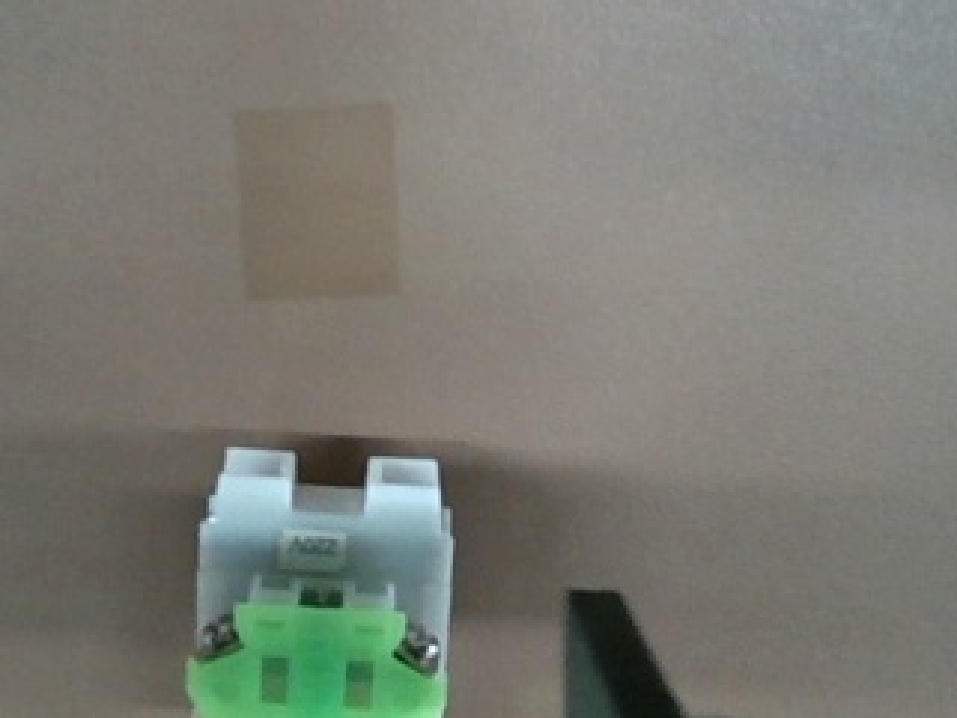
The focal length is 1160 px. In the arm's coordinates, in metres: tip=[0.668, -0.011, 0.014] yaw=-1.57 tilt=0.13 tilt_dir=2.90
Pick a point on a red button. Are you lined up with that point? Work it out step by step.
Red button: pixel (314, 692)
Where the gripper would land: (270, 634)
Offset right in the picture ≈ 0.006 m
Offset up in the picture ≈ -0.007 m
Picture right, in the arm's axes = (cos(yaw), sin(yaw)) = (cos(-1.57), sin(-1.57)) = (0.001, -1.000)
Picture up, in the arm's axes = (-sin(yaw), cos(yaw)) = (1.000, 0.001)
Move = offset right · picture right + offset up · picture up = 0.006 · (0.001, -1.000) + (-0.007) · (1.000, 0.001) = (-0.007, -0.006) m
Goal = tip + move = (0.668, -0.011) + (-0.007, -0.006) = (0.661, -0.017) m
Distance to move = √((-0.007)² + (-0.006)²) = 0.009 m
Lined up (within 0.02 m)? 0.009 < 0.02, so yes
